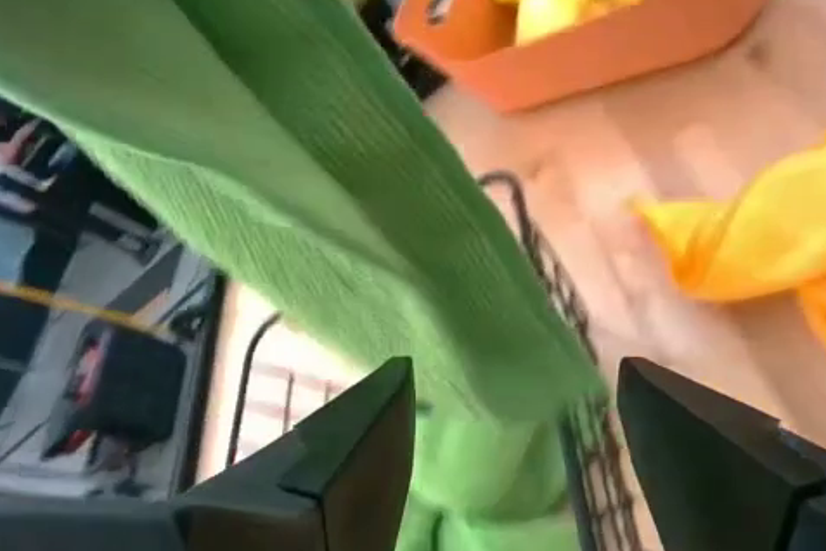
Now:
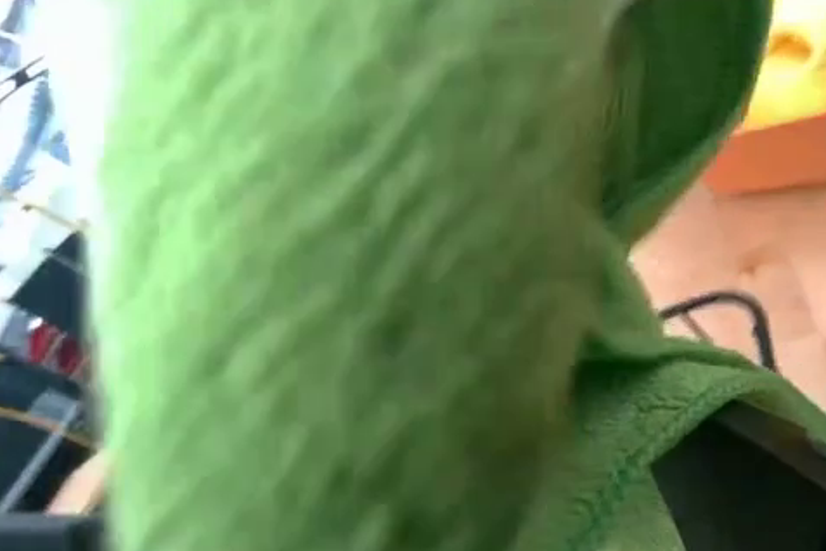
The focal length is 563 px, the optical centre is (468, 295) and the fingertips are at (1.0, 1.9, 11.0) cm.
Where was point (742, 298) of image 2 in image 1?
[507, 177]
